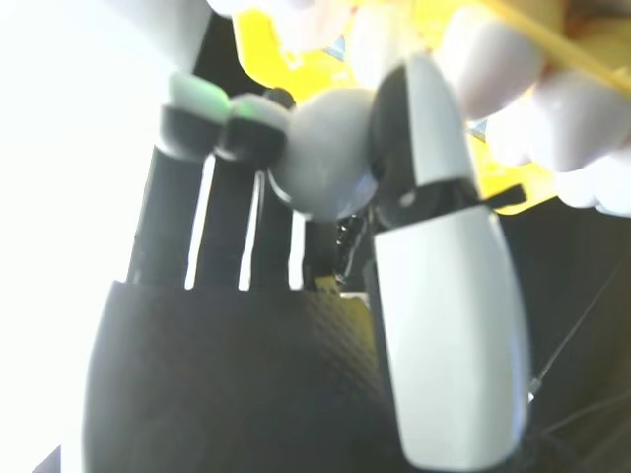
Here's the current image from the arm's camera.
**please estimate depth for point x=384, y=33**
Its depth is about 16.2 cm.

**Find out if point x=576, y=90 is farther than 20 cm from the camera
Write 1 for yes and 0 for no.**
0

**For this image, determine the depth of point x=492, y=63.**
Depth: 12.3 cm.

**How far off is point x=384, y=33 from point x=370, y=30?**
About 0.8 cm.

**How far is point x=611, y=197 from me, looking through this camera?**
Roughly 15.0 cm.

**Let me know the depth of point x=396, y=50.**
Estimated at 16.4 cm.

